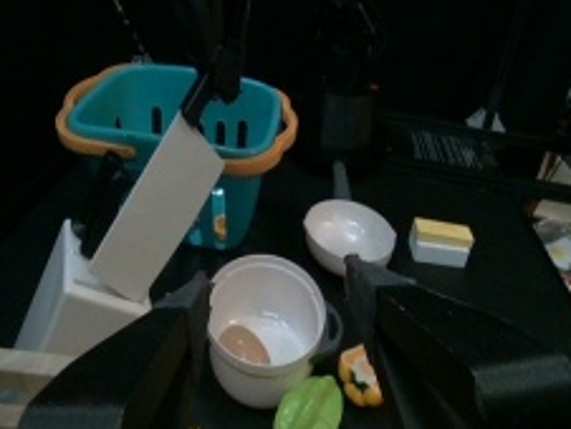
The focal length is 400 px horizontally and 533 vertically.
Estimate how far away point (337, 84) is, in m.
0.742
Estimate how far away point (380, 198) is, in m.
0.669
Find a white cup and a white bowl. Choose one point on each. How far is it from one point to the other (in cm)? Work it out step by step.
White cup: pixel (264, 324), depth: about 44.9 cm
White bowl: pixel (344, 230), depth: about 57.9 cm
Gap across the image: about 13.9 cm
Depth gap = 57.9 - 44.9 = 13.0 cm
Distance = sqrt(gap across the image^2 + depth gap^2) = sqrt(13.9^2 + 13.0^2) = 19.0 cm
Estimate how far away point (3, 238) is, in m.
0.526
